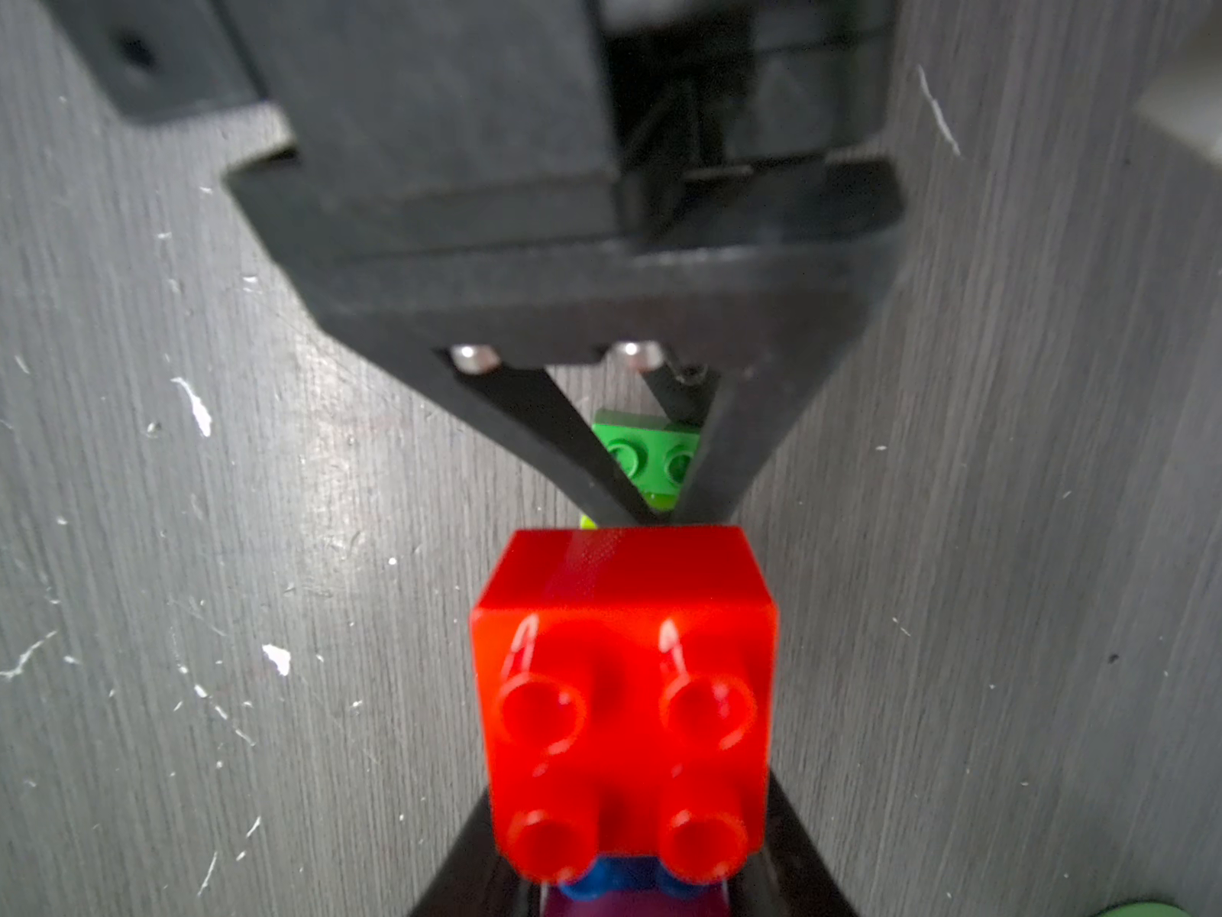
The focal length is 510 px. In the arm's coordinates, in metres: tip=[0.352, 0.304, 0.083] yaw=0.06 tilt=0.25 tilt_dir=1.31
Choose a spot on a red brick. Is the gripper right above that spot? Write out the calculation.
Red brick: pixel (622, 682)
Where the gripper would land: (638, 581)
Gap right in the image ≈ -0.006 m
Gap up in the image ≈ 0.034 m (measured in the arm's xy plane; from this camera angle, the point appears below the landing spot)
Image right, in the arm's axes = (cos(yaw), sin(yaw)) = (cos(0.06), sin(0.06)) = (0.998, 0.060)
Image up, in the arm's axes = (-sin(yaw), cos(yaw)) = (-0.060, 0.998)
Move = gap right × image right + gap up × image up = -0.006 × (0.998, 0.060) + 0.034 × (-0.060, 0.998) = (-0.008, 0.034) m
Goal = tip + move = (0.352, 0.304) + (-0.008, 0.034) = (0.344, 0.338) m
Length of the move = √((-0.008)² + 0.034²) = 0.035 m
Lined up (within 0.02 m)? 0.035 ≥ 0.02, so no
